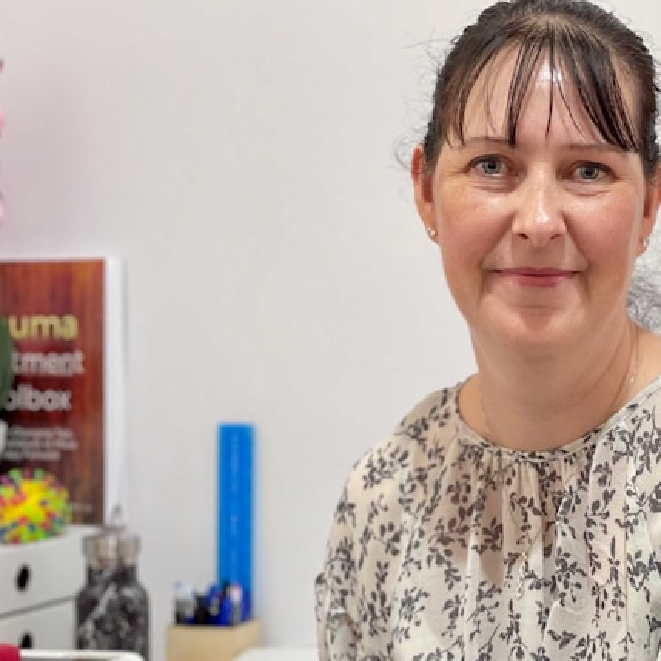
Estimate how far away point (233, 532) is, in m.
1.807
